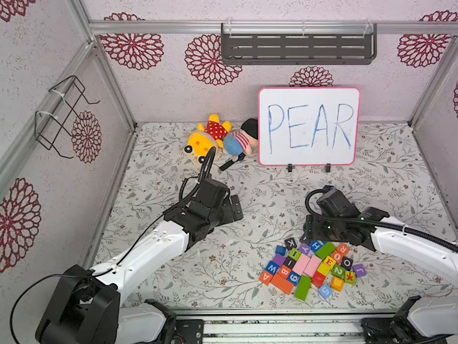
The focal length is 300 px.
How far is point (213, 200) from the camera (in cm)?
67.7
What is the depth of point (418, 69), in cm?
109.8
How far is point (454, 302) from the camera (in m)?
0.548
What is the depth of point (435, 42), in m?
1.014
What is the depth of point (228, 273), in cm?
85.8
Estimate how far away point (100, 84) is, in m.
1.066
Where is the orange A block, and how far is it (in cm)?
(265, 277), 83.5 cm
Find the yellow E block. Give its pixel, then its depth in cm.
(325, 267), 84.7 cm
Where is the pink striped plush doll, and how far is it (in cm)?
(244, 140), 108.8 cm
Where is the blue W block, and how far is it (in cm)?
(272, 267), 85.7 cm
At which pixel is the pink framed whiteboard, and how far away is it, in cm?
(297, 126), 103.4 cm
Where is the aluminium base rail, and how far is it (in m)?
(228, 335), 0.770 m
